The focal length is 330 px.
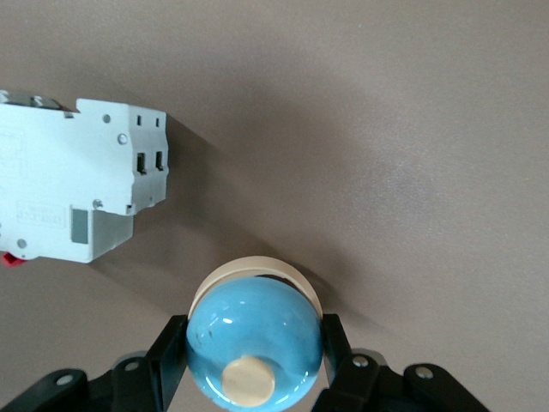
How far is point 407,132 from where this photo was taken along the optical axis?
0.492 ft

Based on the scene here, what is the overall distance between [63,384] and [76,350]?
10.3 centimetres

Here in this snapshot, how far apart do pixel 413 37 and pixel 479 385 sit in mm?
176

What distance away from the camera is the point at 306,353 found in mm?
127

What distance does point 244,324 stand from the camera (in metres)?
0.124

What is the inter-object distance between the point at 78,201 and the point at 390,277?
145mm

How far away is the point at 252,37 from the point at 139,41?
2.06 inches

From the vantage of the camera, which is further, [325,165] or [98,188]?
[325,165]

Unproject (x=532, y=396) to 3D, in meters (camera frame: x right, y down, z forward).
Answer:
(0.133, 0.098, 0.171)

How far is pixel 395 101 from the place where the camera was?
5.81 inches

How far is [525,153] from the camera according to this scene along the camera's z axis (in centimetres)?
14.8

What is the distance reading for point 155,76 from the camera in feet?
0.502

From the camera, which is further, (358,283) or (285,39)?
(358,283)

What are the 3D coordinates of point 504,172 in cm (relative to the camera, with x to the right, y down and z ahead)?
(10.4, -1.6, 15.0)

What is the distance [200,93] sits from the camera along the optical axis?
15.3cm

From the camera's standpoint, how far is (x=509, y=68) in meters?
0.141
